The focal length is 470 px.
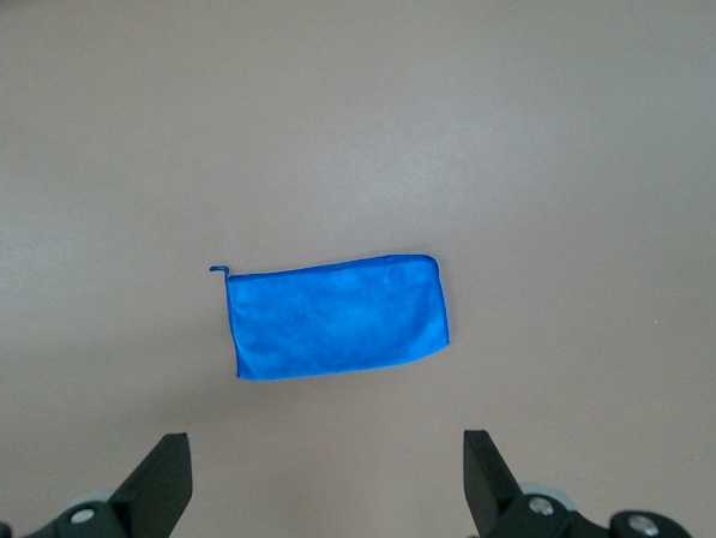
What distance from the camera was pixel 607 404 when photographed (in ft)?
2.118

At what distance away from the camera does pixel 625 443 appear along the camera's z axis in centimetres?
65.0

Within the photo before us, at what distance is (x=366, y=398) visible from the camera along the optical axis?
0.645 meters

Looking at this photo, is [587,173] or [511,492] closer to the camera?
[511,492]

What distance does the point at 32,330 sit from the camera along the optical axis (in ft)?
2.087

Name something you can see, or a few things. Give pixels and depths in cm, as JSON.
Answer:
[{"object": "towel", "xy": [337, 315], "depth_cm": 63.5}]

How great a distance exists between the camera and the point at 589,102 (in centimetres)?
61.4

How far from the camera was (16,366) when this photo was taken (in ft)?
2.103

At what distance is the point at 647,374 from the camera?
2.109ft

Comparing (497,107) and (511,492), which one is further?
(497,107)

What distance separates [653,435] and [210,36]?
81.7 centimetres

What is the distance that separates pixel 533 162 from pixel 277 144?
13.48 inches

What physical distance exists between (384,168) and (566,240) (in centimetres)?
26.6

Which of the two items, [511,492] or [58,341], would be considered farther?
[58,341]

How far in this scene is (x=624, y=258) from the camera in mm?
630

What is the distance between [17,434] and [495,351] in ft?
2.238

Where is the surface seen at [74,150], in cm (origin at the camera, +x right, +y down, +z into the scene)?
(-37.9, -15.8, 61.7)

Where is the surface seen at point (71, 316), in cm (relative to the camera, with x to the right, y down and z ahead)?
(-39.5, 6.5, 63.5)
